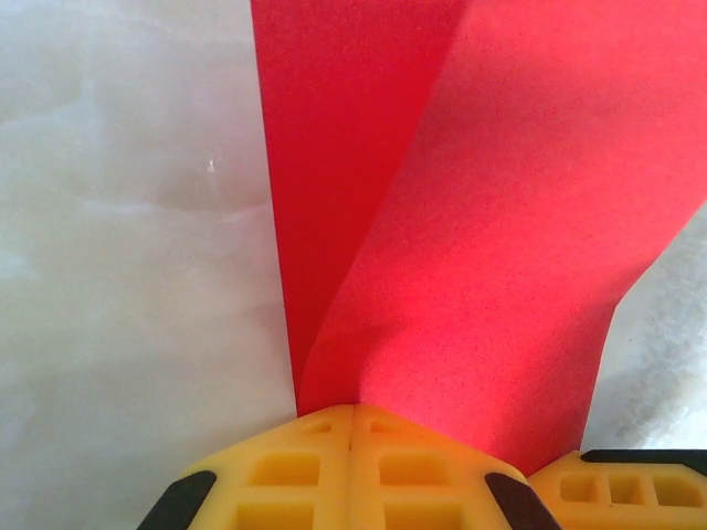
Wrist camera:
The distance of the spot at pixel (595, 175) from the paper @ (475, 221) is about 3.6 centimeters.
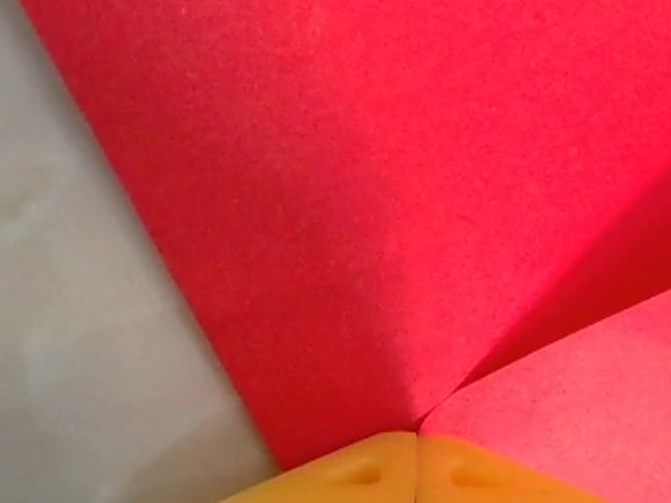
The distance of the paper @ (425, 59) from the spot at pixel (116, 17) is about 3.1 centimeters.
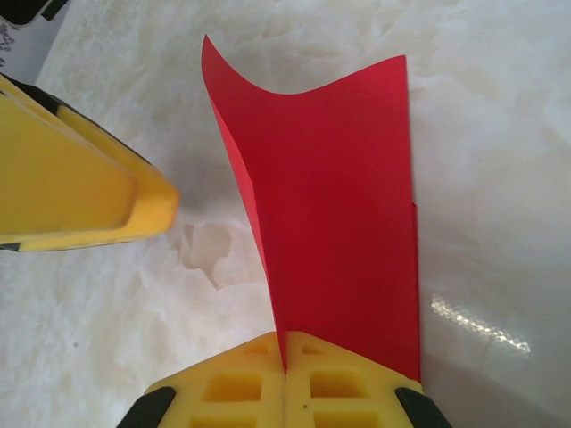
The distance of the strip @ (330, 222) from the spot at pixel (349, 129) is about 3.6 centimeters.
